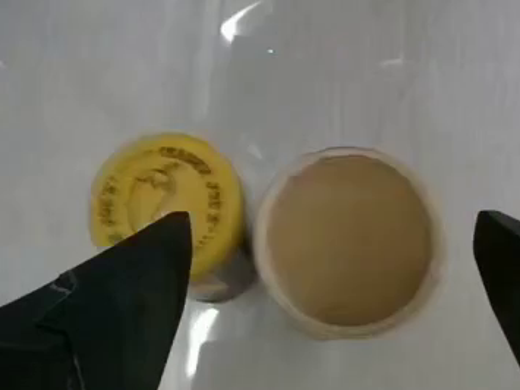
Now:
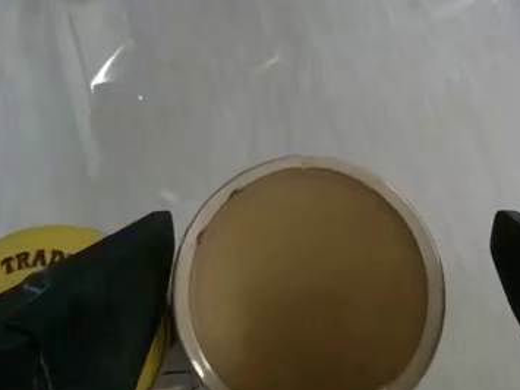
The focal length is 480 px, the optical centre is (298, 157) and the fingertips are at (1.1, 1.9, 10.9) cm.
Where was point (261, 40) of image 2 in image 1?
[385, 43]
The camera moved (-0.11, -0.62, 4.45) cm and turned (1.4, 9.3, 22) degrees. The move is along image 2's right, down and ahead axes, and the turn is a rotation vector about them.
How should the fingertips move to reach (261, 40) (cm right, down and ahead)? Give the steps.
Match in image 1: (385, 43)
Lens distortion: small
Without the rotation = (385, 43) rotated by (-1.4, -9.3, -22) degrees = (262, 47)
Parallax in y = 47 - 40 = 7 px, too small to triangulate
Depth by eye ≈ 25.5 cm
Right of the camera = (x - centre x) * depth / focal length = (261 - 298) * 25.5 / 480 = -2.0 cm
Down from the camera = (y - centre y) * depth / focal length = (40 - 157) * 25.5 / 480 = -6.2 cm
From the fingertips = (right, down, depth) - fingertips = (-2.0, -6.2, 25.5) - (1.1, 1.9, 10.9) = (-3.1, -8.1, 14.6) cm
Would the fingertips close on that exact spot? no
